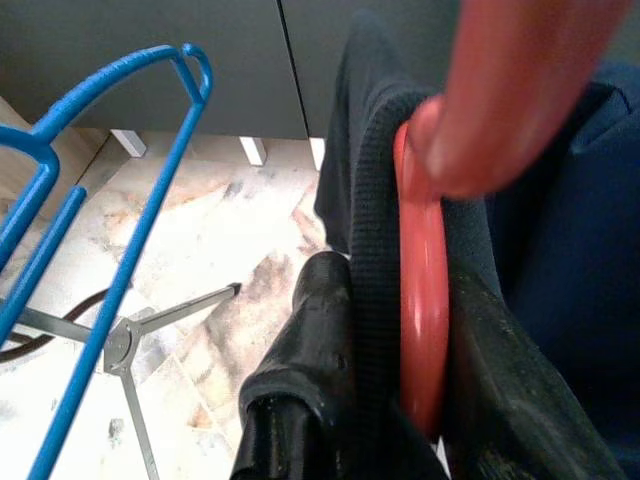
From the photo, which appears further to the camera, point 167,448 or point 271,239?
point 271,239

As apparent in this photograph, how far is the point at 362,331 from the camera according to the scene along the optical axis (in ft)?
0.246

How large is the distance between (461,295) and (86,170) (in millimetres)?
1425

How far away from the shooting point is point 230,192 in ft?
3.686

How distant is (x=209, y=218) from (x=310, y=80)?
51.2 centimetres

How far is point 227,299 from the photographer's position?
3.106 ft

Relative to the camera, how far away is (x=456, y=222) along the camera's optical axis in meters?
0.086

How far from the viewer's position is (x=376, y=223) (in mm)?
80

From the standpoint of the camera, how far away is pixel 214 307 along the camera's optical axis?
0.941 metres

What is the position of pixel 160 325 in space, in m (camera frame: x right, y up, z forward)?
(-0.275, -0.162, 0.700)

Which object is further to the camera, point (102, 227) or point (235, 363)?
point (102, 227)

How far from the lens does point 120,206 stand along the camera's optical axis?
1.163 metres

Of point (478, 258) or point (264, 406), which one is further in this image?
point (478, 258)

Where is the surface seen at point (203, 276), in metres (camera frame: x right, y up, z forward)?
(-0.284, -0.108, 0.991)

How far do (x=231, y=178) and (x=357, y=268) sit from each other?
1.113 meters

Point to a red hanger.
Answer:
(424, 300)

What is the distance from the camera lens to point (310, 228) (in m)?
1.012

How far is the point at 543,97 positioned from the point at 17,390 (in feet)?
3.844
